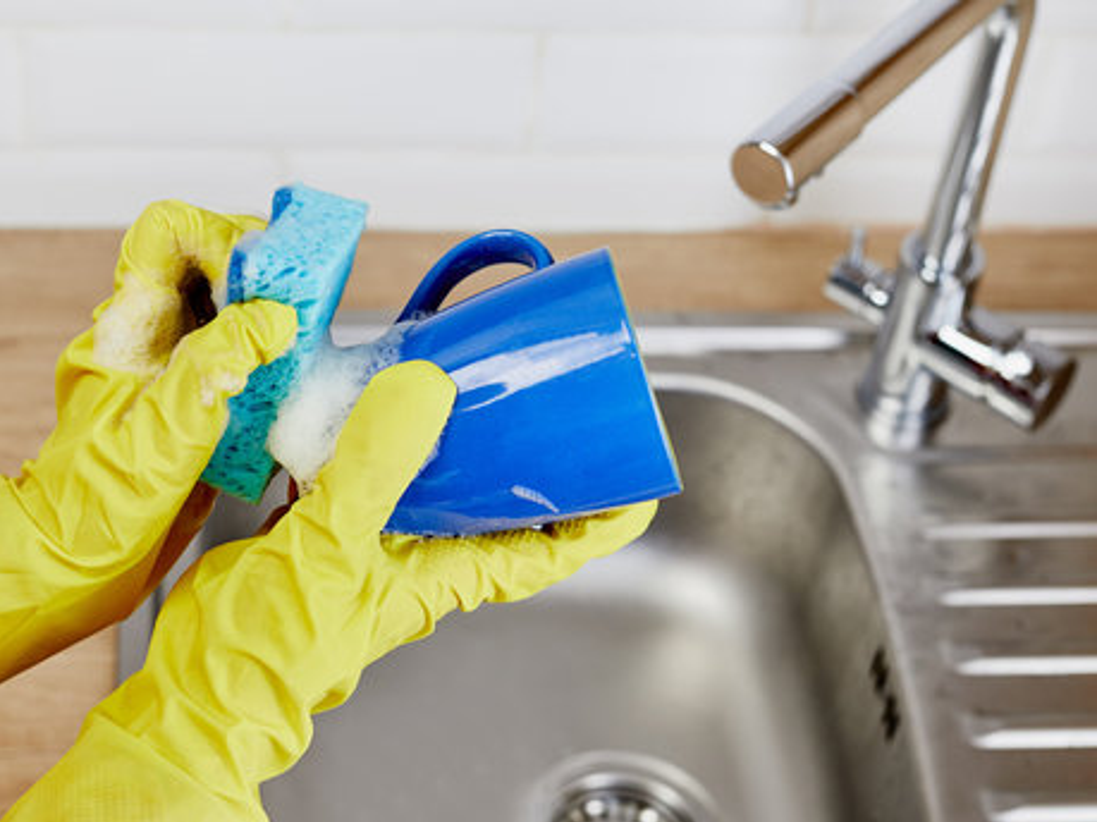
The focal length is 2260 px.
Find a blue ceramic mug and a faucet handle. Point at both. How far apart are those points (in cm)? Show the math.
Blue ceramic mug: pixel (531, 395), depth: about 71.9 cm
Faucet handle: pixel (1000, 366), depth: about 91.4 cm
Difference across the image: about 19.7 cm
Depth difference = 91.4 - 71.9 = 19.5 cm
Total distance = sqrt(difference across the image^2 + depth difference^2) = sqrt(19.7^2 + 19.5^2) = 27.7 cm
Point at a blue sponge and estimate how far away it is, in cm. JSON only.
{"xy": [302, 285], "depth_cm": 73.8}
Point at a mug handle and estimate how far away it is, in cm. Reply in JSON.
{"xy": [472, 264], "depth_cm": 76.7}
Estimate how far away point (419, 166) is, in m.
1.046
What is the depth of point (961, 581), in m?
0.926
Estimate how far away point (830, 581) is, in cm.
97.1
